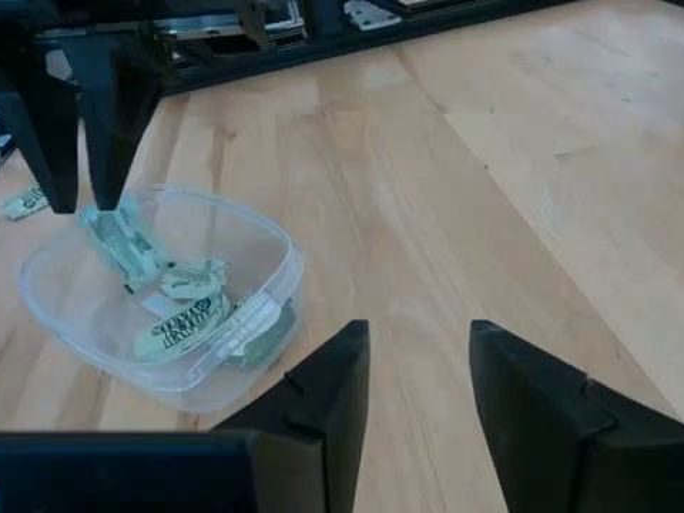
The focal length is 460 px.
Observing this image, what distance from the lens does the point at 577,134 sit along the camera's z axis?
0.316 m

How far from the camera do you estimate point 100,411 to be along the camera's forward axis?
0.221 metres

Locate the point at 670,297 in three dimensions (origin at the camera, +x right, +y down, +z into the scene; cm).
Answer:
(14.9, 1.8, 19.9)

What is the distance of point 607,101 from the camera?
342mm

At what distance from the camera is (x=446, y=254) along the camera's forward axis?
25.2 cm

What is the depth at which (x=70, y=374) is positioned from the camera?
0.243m

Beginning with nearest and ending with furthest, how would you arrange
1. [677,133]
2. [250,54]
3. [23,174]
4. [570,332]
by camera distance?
[570,332], [677,133], [23,174], [250,54]

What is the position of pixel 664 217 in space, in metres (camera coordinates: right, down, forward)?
(0.175, -0.021, 0.237)

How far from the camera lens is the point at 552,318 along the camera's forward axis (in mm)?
205

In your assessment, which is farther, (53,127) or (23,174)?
(23,174)

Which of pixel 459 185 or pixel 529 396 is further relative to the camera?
pixel 459 185

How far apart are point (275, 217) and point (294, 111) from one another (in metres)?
0.170

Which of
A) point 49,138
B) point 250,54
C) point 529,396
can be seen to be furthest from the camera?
point 250,54

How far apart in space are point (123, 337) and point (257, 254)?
8.5cm

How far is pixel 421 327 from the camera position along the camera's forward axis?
0.218 metres

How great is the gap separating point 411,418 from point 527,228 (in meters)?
0.131

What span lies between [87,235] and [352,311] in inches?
6.14

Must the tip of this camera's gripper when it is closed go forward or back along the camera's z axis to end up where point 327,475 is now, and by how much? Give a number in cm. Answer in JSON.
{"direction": "back", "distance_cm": 4.8}

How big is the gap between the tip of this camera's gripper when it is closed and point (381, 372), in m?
0.101

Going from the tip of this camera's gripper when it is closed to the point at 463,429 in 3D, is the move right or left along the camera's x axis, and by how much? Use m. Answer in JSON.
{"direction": "right", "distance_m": 0.029}

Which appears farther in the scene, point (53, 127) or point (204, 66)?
point (204, 66)

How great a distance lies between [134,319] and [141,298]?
0.016 metres

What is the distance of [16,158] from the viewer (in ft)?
1.599

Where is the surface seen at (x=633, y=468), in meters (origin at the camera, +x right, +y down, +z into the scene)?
(0.031, 0.023, 0.047)

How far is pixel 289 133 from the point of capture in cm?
40.8

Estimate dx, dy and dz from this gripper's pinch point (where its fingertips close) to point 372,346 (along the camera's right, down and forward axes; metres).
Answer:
(-0.004, 0.023, 0.107)

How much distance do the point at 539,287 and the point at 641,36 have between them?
364 mm
